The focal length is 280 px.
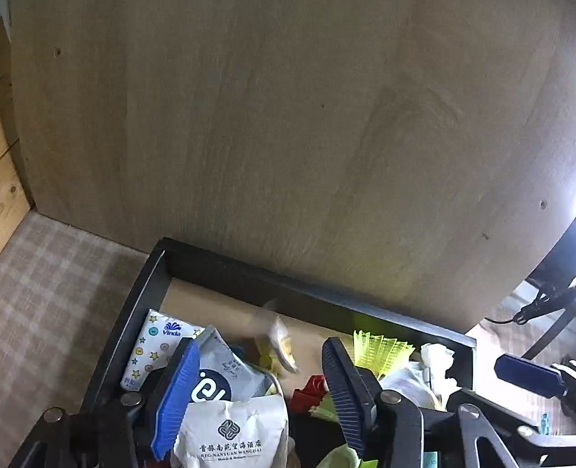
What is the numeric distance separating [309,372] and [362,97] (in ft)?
0.728

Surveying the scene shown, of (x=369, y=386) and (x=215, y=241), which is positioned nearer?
(x=369, y=386)

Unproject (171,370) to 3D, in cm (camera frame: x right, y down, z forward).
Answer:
(-4.1, 4.8, 8.5)

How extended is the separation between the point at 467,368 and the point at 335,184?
0.792ft

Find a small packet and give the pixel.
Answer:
[280, 339]

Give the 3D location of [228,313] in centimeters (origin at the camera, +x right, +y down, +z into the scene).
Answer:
(-5.4, 7.2, 24.4)

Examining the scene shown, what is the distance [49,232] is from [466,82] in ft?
1.389

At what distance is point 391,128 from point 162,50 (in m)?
0.156

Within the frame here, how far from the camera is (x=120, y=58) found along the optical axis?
0.147 meters

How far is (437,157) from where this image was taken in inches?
6.35

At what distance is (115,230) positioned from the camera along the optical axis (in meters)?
0.257

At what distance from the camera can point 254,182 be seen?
0.199 metres

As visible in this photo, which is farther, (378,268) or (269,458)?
(378,268)

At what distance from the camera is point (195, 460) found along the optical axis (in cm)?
12.1

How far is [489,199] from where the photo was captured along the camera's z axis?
0.549 feet

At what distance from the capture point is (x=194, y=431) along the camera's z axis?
0.130 meters

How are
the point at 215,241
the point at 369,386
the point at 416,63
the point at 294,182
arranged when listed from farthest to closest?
the point at 215,241
the point at 294,182
the point at 416,63
the point at 369,386

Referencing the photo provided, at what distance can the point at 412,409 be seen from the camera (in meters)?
0.065

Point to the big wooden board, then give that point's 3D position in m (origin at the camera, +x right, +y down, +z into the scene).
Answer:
[267, 120], at (-0.012, -0.073, 0.169)

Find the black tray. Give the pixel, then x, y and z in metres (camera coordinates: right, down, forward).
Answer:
(130, 325), at (-0.122, 0.069, 0.184)
